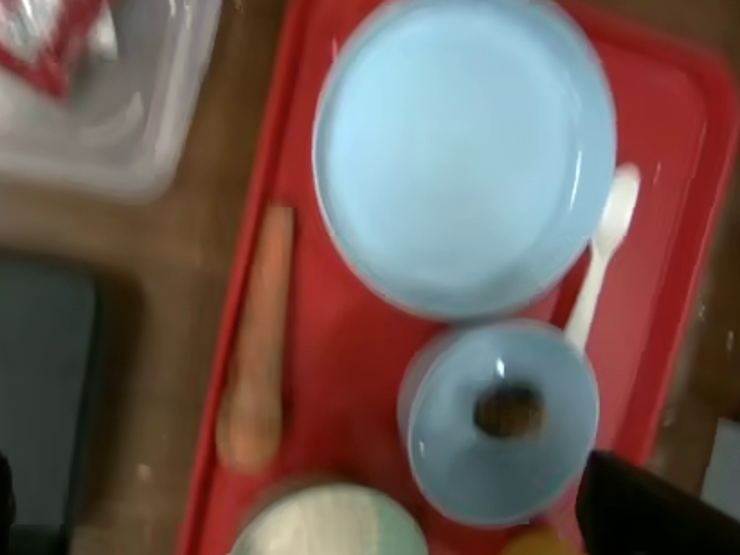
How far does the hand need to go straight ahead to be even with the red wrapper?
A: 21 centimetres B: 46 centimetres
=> A
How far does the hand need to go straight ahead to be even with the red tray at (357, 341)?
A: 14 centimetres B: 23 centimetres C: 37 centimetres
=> B
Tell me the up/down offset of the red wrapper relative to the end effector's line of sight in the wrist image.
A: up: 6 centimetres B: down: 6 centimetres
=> A
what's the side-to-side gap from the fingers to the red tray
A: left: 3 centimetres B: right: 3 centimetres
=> B
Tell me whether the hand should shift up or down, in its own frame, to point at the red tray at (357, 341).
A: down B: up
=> A
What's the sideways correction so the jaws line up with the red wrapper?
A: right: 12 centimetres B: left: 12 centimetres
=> B
